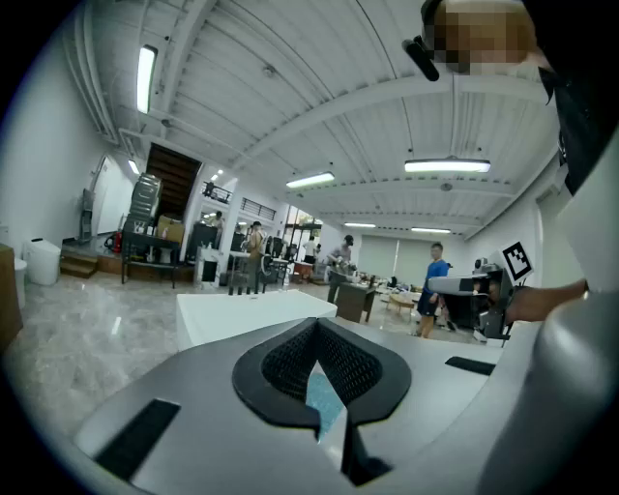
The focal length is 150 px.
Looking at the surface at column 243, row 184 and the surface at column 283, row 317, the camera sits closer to the surface at column 283, row 317.
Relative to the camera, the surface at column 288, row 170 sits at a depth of 310 centimetres.
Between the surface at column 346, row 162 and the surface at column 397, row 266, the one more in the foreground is the surface at column 346, row 162.
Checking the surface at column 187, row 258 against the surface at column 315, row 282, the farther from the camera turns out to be the surface at column 315, row 282.
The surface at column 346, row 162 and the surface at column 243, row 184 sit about 255 centimetres from each other.
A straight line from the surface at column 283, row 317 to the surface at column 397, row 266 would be 556 centimetres long.
